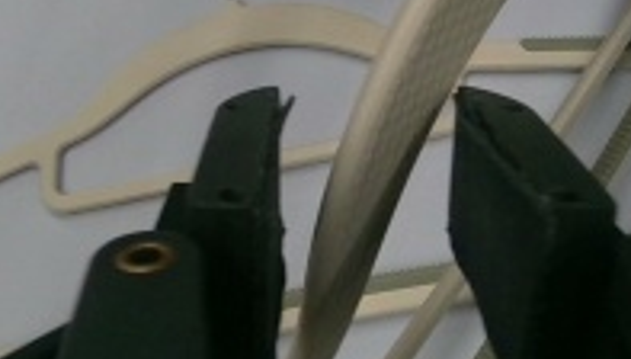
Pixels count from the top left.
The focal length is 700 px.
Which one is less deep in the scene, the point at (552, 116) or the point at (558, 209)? point at (558, 209)
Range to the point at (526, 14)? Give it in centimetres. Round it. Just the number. 25
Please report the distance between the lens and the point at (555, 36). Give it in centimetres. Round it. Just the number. 24
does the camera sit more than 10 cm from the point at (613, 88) Yes.
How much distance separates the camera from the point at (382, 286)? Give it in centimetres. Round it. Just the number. 22
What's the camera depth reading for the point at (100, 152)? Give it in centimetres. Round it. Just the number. 25
